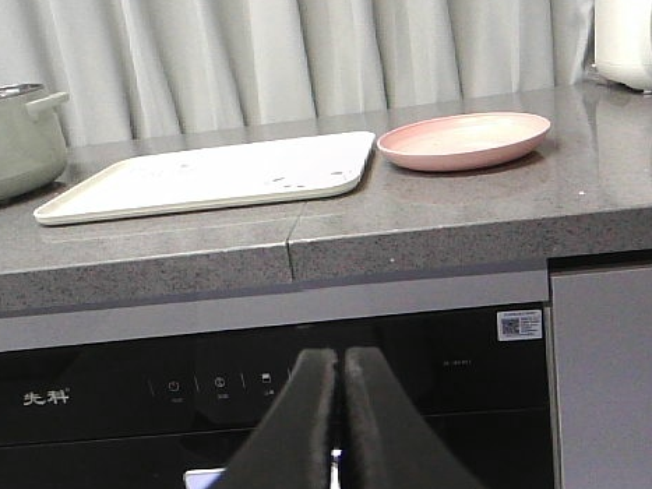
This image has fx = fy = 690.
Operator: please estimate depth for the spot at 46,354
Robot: That's 70.9 centimetres.
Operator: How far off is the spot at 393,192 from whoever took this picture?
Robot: 71.5 centimetres from the camera.
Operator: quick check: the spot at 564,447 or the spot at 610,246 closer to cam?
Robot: The spot at 610,246 is nearer the lens.
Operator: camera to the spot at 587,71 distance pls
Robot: The depth is 113.7 centimetres.
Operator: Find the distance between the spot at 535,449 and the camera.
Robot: 68.8 centimetres.
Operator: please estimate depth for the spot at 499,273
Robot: Roughly 62.1 centimetres.
